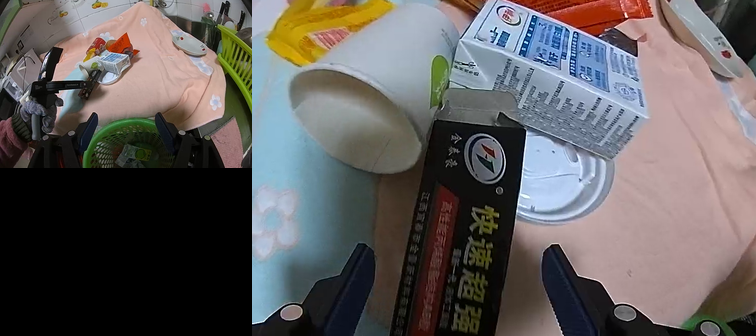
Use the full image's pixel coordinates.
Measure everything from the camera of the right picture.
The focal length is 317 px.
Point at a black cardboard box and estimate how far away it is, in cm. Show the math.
Position in the image: (461, 242)
Opposite edges: (410, 224), (511, 244)
Apparent span = √((511 − 410)² + (244 − 224)²) = 103 px
Actual span ≈ 4.3 cm
Depth = focal length × actual span / apparent span = 317 × 4.3 / 103 = 13.2 cm
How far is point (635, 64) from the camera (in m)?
0.171
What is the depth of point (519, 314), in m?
0.147
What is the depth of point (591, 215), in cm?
18.0
